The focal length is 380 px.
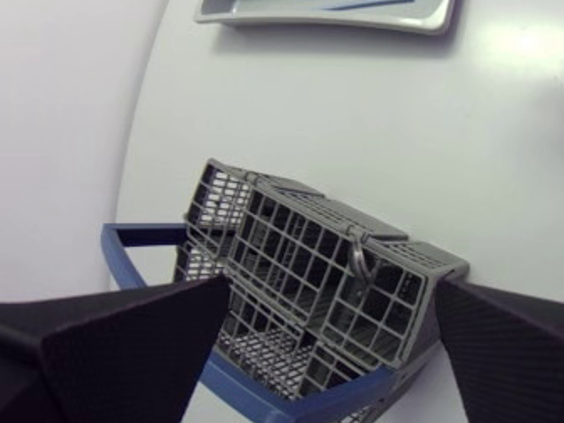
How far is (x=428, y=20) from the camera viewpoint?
289 millimetres

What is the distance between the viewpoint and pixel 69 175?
2.068 ft

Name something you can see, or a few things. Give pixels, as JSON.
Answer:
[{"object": "cutlery basket", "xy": [304, 242]}]

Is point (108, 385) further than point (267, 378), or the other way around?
point (267, 378)

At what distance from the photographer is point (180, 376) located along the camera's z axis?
8.3 centimetres

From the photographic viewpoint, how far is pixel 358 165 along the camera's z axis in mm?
366

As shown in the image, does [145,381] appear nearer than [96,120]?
Yes

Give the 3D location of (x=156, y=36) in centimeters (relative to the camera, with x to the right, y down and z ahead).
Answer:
(-26.2, -34.0, 67.5)

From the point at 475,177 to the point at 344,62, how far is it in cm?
18.9

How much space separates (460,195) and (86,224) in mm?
655

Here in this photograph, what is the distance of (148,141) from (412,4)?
1.587ft

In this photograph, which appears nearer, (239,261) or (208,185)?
(239,261)

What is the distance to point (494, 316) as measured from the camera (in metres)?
0.063

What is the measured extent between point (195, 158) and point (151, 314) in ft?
1.590

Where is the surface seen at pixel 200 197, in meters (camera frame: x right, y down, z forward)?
(-0.072, -0.012, 0.328)

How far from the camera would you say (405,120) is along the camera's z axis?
33.6 centimetres

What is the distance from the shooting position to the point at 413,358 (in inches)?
8.75

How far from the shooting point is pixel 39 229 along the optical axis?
60.0cm
